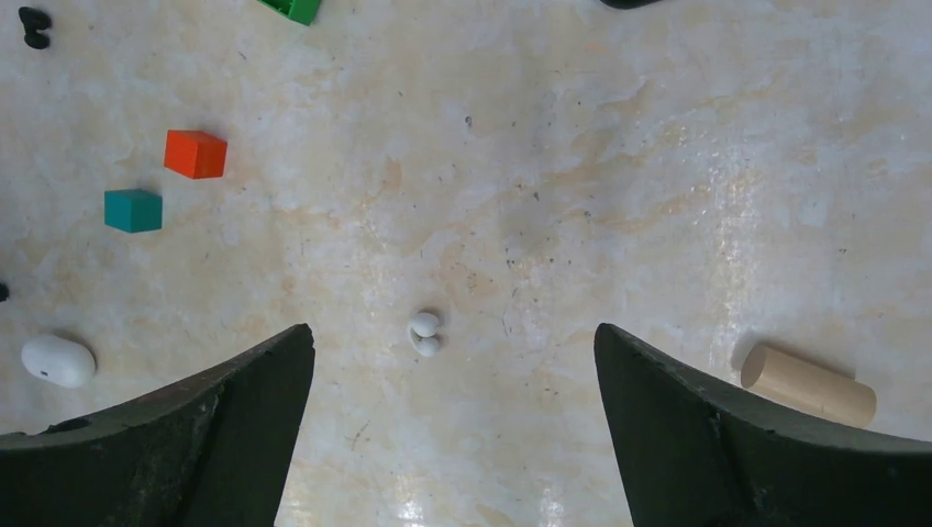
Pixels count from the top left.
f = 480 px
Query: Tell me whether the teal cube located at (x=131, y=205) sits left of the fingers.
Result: Yes.
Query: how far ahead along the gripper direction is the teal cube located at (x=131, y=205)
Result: Approximately 16.2 cm.
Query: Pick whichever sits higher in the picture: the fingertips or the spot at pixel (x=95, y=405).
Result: The fingertips.
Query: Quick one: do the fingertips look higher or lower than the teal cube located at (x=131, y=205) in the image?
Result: Lower.
